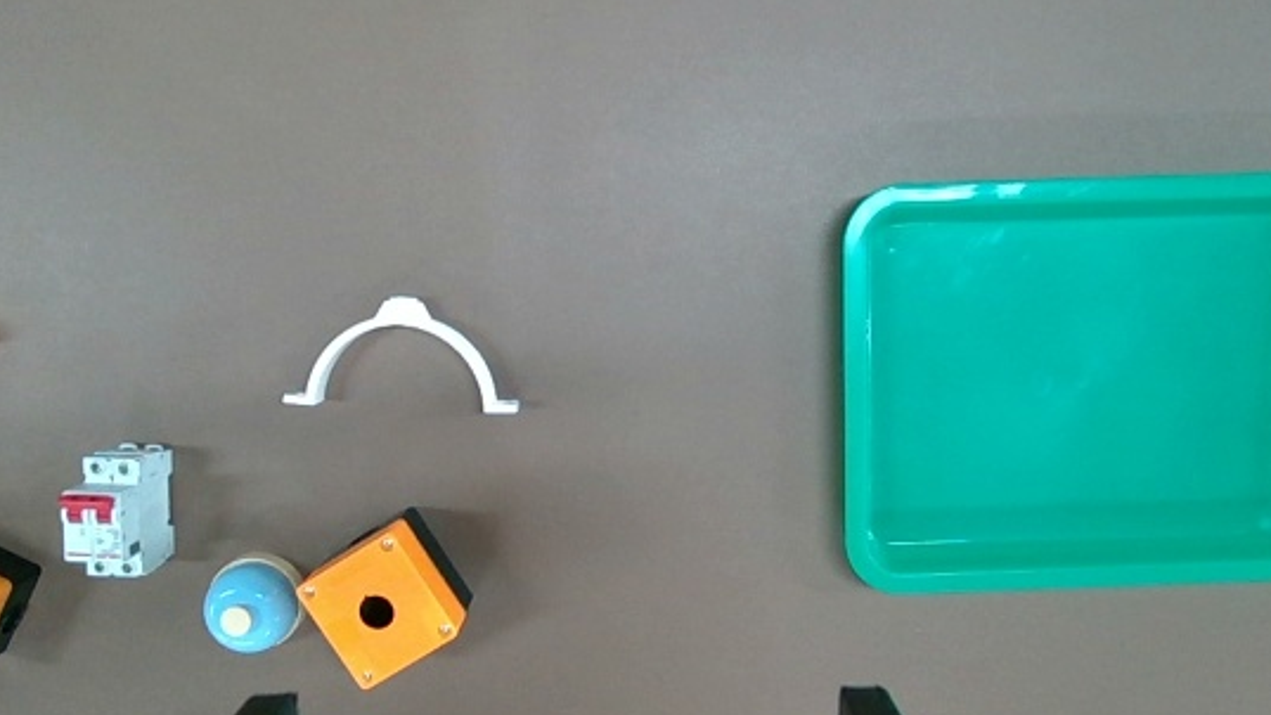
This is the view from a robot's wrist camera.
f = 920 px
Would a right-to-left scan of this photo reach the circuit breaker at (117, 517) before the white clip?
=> no
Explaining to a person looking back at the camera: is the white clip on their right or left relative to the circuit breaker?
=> left
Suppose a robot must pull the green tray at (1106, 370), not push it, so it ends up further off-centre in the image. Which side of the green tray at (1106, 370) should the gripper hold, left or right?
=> right
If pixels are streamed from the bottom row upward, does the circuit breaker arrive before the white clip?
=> yes
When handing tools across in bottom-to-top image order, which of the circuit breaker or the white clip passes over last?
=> the white clip
